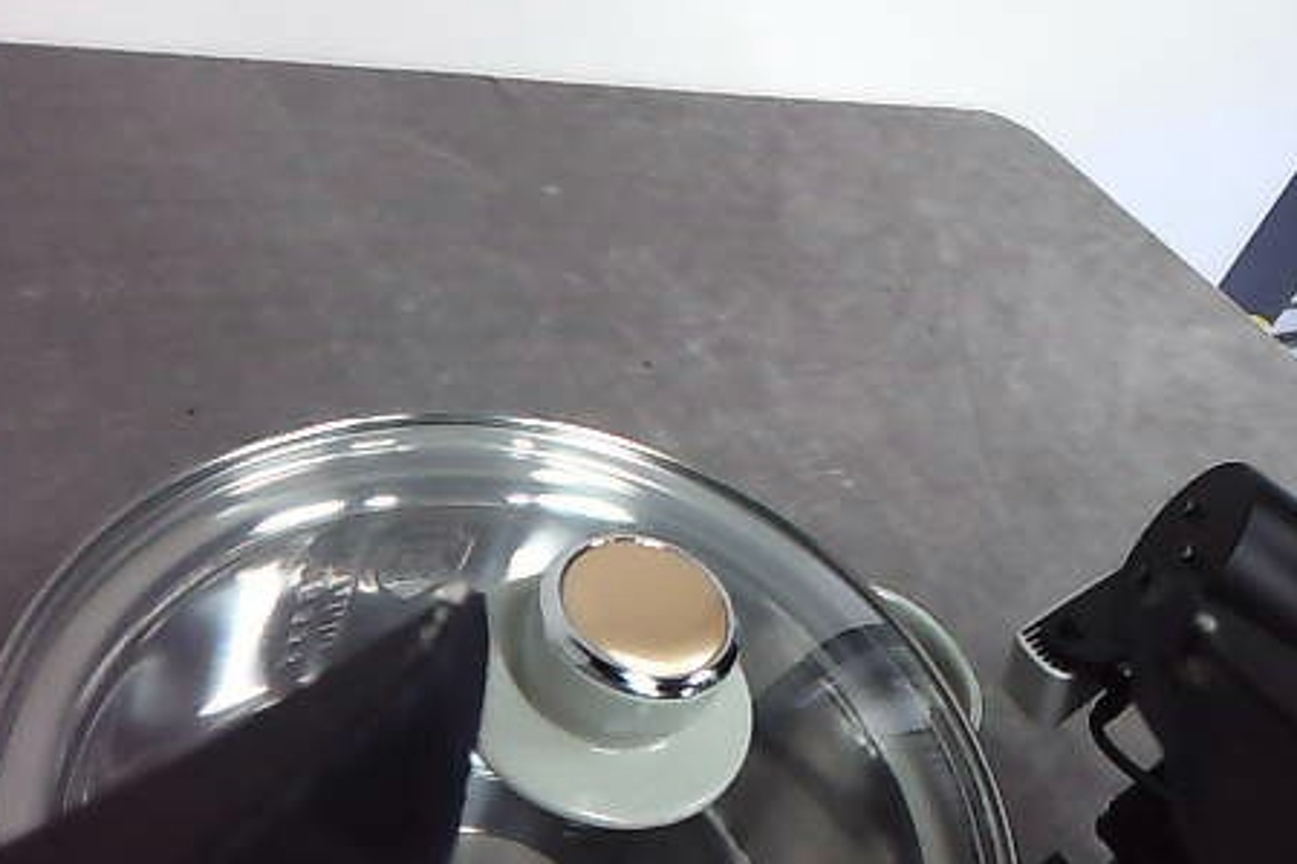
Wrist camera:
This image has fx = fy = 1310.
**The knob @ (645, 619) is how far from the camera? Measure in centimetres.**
28.0 cm

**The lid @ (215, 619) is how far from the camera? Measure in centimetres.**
31.7 cm

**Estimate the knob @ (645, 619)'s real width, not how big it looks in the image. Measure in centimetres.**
4.1 cm

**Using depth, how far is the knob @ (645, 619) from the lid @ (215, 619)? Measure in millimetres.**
115 mm

